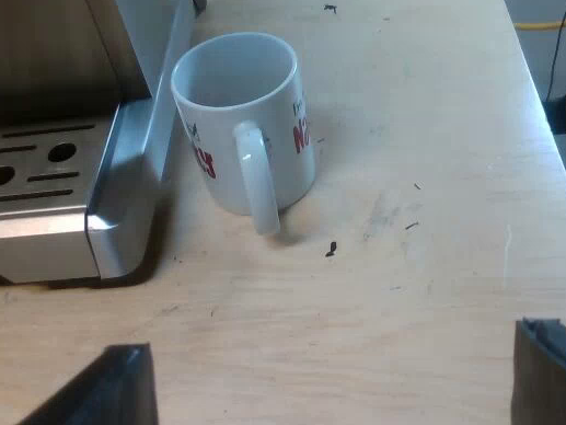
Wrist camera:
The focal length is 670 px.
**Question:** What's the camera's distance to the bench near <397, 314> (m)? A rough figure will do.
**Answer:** 0.40 m.

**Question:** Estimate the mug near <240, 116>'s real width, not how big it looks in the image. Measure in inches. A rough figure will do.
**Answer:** 3 in.

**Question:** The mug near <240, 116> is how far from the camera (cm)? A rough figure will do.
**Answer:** 40 cm.

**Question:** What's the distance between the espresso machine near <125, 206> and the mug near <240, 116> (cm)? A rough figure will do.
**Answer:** 9 cm.

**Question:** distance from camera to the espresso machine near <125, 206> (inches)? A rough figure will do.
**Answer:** 16 in.

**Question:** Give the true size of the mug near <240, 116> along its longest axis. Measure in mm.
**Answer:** 138 mm.

